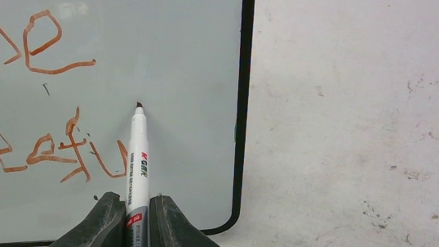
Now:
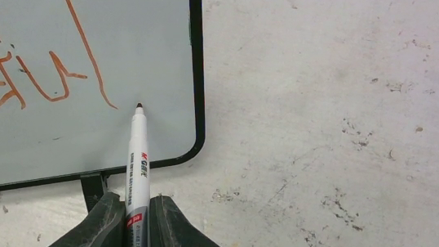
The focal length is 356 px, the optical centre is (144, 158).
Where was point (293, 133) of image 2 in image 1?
[317, 211]
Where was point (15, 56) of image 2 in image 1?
[89, 142]
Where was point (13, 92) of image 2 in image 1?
[81, 168]
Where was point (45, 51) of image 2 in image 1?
[114, 140]
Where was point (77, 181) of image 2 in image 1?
hidden
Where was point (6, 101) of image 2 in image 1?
[74, 175]
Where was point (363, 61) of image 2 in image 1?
[383, 149]
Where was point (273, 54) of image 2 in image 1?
[301, 136]
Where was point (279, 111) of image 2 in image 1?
[305, 190]
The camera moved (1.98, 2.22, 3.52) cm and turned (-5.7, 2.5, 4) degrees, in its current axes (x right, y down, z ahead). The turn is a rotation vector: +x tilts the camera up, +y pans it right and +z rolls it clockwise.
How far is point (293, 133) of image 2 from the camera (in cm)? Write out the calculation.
Match in image 1: (317, 211)
Lens distortion: small
With the camera's turn undone = (317, 211) rotated by (5.7, -2.5, -4) degrees = (299, 163)
Shift in y = 163 - 133 = 30 px
Pixels from centre = 163 - 158 = 5 px
Depth = (focal length * move down - pixels from centre * move ahead) / shift = (356 * 2.22 - 5 * 3.52) / 30 = (790.32 - 17.6) / 30 = 772.72 / 30 = 25.8 cm
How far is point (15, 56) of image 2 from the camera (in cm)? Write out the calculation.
Match in image 1: (89, 142)
Lens distortion: small
With the camera's turn undone = (89, 142) rotated by (5.7, -2.5, -4) degrees = (70, 111)
Shift in x = 70 - 15 = 55 px
Pixels from centre = 70 - 144 = -74 px
Depth = (focal length * move right - pixels from centre * move ahead) / shift = (356 * 1.98 - (-74) * 3.52) / 55 = (704.88 - (-260.48)) / 55 = 965.36 / 55 = 17.6 cm
